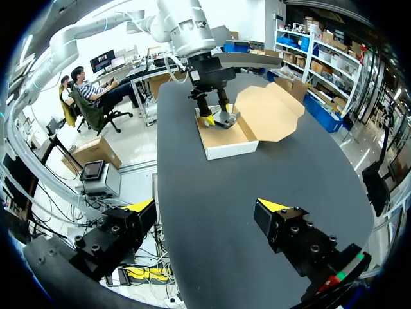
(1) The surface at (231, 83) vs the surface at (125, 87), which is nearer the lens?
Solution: the surface at (231, 83)
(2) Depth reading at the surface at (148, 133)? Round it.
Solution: approximately 158 cm
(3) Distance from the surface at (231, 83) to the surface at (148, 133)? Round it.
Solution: approximately 126 cm
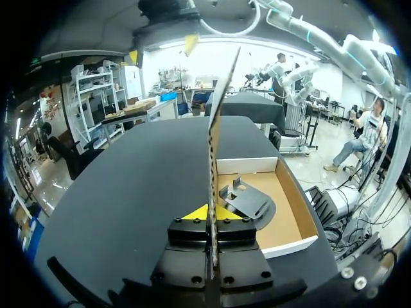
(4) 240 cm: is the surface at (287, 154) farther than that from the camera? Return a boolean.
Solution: false
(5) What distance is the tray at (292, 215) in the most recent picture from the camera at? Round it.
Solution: approximately 20 cm
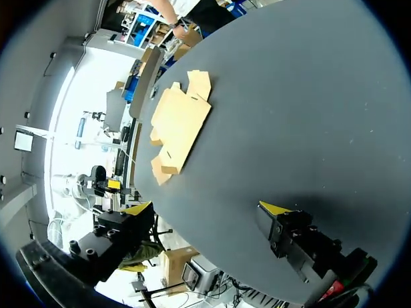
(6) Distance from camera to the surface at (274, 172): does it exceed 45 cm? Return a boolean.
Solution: false
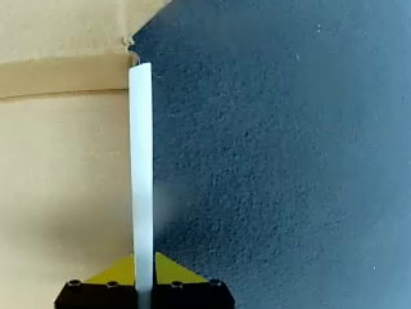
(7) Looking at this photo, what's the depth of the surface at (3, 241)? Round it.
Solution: approximately 9 cm
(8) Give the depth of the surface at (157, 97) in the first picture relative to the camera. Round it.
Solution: approximately 159 cm
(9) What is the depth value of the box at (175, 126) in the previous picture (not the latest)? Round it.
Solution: approximately 45 cm
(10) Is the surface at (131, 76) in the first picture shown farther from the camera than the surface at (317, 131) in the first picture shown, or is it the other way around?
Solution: the surface at (131, 76) in the first picture shown
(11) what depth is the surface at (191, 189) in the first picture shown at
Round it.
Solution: approximately 30 cm
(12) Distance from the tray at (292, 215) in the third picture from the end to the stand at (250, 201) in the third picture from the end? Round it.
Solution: approximately 9 cm
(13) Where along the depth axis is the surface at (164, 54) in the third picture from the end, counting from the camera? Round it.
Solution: approximately 350 cm
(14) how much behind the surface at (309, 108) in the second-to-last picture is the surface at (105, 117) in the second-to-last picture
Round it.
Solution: approximately 233 cm
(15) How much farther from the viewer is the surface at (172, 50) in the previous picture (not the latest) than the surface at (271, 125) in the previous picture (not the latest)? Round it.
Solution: approximately 208 cm
